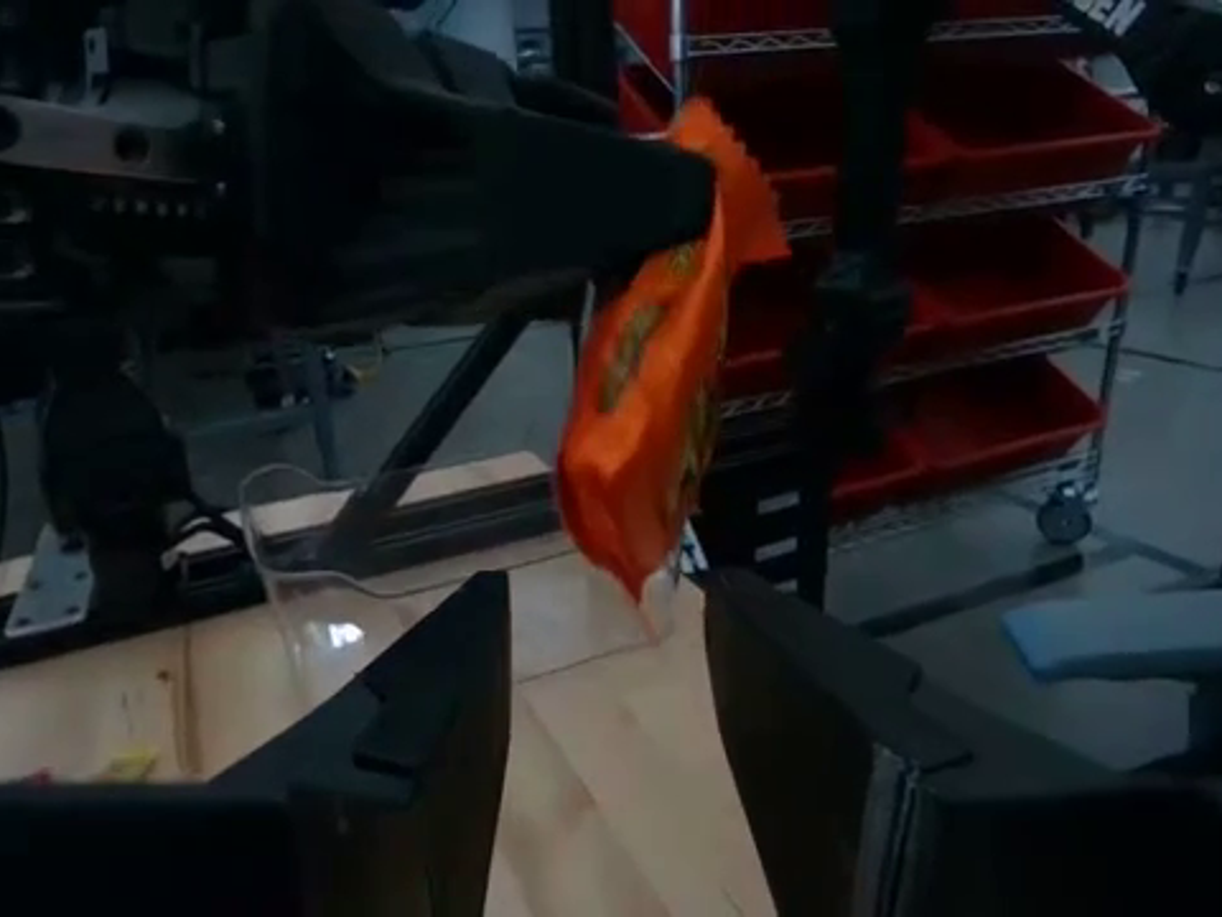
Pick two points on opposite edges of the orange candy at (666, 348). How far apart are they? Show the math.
Real size ≈ 2.0 cm
Edges: (592, 322), (719, 367)
Apparent size = √((719 − 592)² + (367 − 322)²) = 135 px
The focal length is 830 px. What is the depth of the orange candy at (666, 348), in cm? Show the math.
Depth = focal length × real size ÷ apparent size = 830 × 2.0 ÷ 135 = 12.3 cm
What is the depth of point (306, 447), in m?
3.090
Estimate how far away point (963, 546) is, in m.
2.237
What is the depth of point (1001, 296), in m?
1.931
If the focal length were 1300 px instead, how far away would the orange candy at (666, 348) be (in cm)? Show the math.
Depth = focal length × real size ÷ apparent size = 1300 × 2.0 ÷ 135 = 19.3 cm
